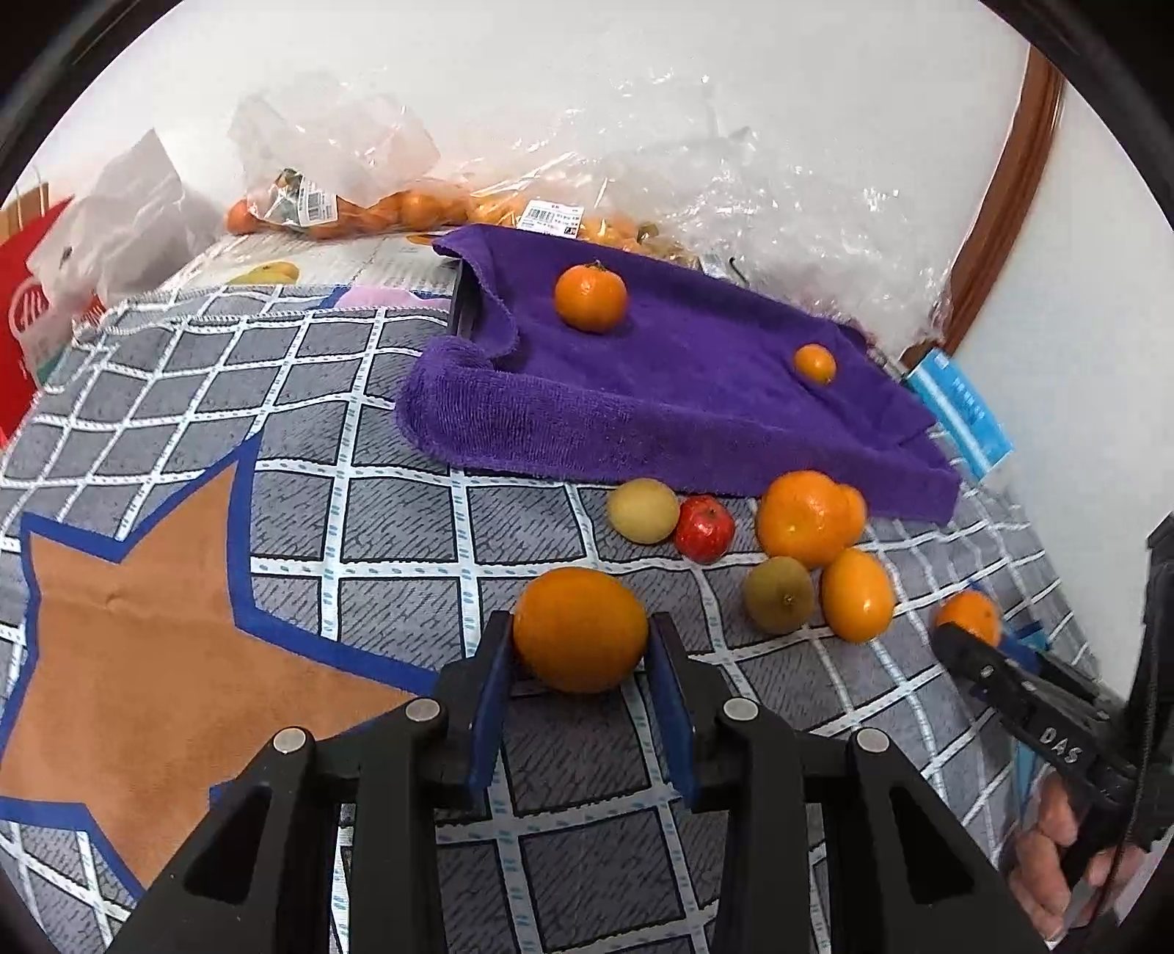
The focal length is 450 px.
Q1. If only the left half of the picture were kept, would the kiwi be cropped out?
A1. yes

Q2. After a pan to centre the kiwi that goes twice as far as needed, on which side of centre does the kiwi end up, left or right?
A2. left

